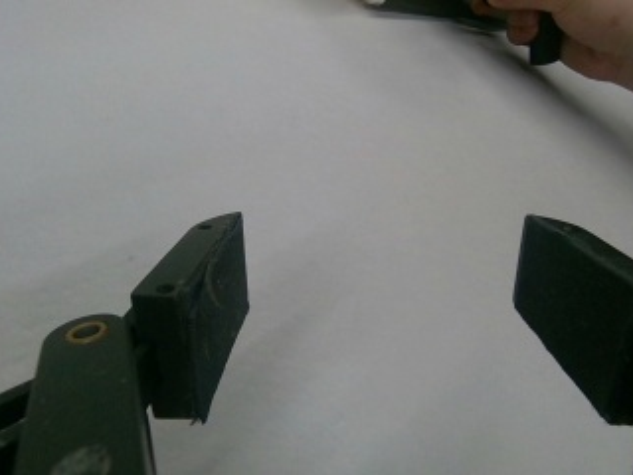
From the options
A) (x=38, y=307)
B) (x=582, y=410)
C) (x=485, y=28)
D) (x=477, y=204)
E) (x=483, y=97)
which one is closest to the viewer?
(x=38, y=307)

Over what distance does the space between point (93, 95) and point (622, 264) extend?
194 mm

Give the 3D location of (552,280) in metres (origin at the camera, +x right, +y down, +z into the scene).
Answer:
(0.052, 0.009, 0.091)

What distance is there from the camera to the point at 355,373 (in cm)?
15.5

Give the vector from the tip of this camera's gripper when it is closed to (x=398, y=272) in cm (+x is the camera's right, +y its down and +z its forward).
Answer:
(2.1, 1.3, 7.8)

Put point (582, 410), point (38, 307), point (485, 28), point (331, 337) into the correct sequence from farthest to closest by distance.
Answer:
point (485, 28) > point (582, 410) > point (331, 337) > point (38, 307)

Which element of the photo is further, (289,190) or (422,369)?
(289,190)

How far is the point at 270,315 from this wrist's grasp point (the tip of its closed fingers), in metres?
0.061

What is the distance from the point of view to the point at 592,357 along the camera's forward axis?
0.258 feet

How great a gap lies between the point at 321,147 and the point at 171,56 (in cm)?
8.6

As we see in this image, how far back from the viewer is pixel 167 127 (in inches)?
7.40

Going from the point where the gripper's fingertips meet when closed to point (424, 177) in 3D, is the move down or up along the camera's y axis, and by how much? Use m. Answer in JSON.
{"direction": "up", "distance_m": 0.035}

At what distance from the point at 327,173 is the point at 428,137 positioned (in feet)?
0.278

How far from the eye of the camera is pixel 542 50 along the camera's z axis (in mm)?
339

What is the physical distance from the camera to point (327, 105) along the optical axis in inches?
9.38

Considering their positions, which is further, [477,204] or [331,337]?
[477,204]

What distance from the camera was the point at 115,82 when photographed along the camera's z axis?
7.58 inches

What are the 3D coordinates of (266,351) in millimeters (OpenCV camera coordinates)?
(-17, 39, 147)

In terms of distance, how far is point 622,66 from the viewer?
312mm

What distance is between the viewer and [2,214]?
0.142 m

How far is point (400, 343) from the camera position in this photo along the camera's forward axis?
0.168 m

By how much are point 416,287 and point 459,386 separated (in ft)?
0.145

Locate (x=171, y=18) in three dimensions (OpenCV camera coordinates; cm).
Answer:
(-7.7, -11.7, 23.2)

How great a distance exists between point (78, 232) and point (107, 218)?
0.035 ft

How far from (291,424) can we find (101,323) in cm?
8.6

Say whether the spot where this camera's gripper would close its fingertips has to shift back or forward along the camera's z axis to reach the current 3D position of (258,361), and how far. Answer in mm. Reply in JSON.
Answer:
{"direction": "forward", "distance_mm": 34}
